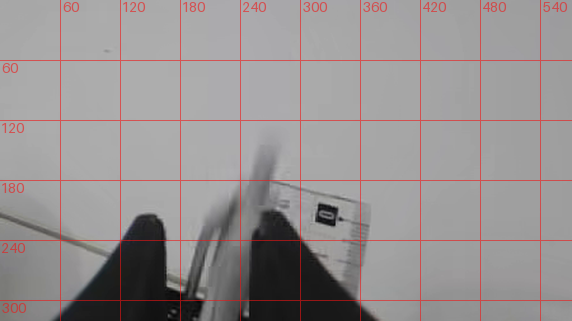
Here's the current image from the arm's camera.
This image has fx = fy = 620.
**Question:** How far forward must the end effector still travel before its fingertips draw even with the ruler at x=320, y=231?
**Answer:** 28 millimetres

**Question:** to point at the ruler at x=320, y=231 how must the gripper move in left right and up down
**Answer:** 29 millimetres to the right, 21 millimetres down

